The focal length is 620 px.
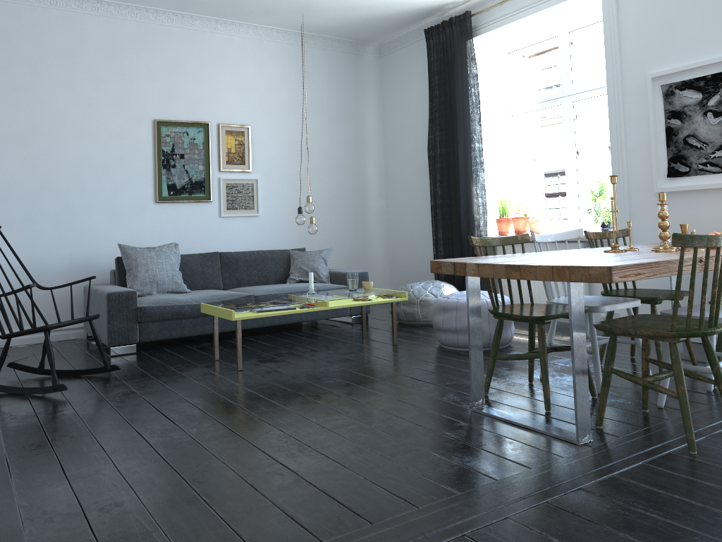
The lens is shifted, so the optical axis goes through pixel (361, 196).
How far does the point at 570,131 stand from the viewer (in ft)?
19.2

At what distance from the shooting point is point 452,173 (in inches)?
248

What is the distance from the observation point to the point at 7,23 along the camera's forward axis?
543cm

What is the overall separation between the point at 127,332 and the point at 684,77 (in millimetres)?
4508

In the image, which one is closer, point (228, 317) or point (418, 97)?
point (228, 317)

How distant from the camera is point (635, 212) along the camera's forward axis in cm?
478

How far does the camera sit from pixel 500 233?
6.19 m

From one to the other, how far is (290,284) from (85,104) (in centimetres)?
253

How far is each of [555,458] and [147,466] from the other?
156 centimetres

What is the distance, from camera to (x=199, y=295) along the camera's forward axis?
524 centimetres

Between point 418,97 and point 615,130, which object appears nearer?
point 615,130

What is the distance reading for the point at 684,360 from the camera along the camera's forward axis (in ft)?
12.6

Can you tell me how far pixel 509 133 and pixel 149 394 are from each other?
14.5 ft

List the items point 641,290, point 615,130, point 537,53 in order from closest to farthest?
point 641,290, point 615,130, point 537,53

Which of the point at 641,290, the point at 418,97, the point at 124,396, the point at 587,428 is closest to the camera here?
the point at 587,428

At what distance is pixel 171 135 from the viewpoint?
6.15 m

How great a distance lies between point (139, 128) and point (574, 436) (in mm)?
4871

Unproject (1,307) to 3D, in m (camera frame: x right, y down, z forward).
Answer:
(-2.24, 0.69, 3.88)

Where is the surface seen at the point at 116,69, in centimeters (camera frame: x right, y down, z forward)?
(-232, -121, 591)

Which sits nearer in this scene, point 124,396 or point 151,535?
point 151,535

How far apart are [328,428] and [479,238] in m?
1.25

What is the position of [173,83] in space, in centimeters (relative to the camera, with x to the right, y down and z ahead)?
(-187, -113, 620)

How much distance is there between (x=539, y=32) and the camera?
6121mm
